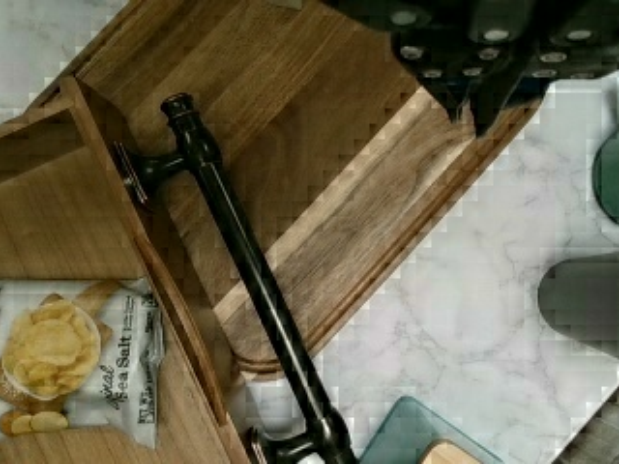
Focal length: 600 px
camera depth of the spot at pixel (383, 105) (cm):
51.2
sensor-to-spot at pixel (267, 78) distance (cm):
51.5
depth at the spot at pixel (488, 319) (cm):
51.6
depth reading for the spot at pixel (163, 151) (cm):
51.3
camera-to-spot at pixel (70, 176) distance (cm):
50.2
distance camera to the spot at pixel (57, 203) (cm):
50.1
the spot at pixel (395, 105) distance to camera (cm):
51.2
